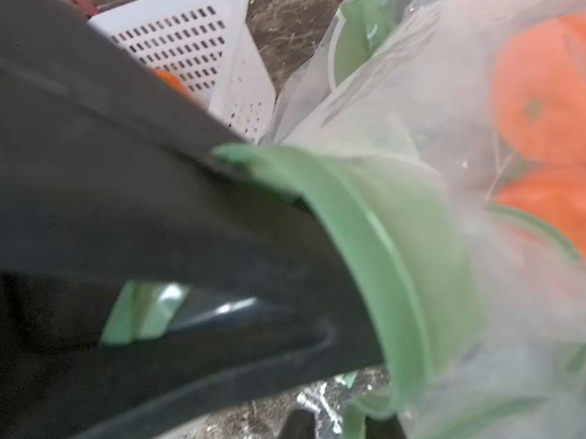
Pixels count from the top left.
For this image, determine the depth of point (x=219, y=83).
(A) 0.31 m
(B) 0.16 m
A

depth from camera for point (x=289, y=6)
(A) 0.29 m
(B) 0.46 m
B

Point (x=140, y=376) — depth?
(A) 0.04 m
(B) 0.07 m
B

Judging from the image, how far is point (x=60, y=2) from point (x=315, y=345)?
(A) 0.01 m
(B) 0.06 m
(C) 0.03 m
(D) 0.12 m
B

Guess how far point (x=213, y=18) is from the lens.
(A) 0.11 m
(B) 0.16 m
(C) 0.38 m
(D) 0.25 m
C

